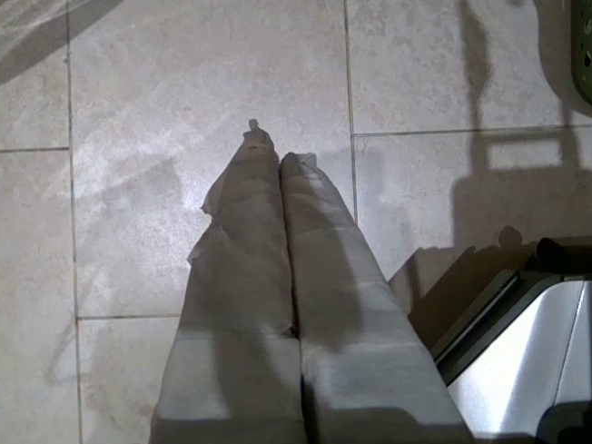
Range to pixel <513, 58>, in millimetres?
736 millimetres
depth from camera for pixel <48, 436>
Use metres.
0.689 metres
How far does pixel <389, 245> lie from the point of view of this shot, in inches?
28.5 inches
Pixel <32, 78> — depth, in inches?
26.8 inches
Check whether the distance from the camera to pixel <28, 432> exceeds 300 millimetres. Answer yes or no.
yes
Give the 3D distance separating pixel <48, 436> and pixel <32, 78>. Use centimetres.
43.4 centimetres
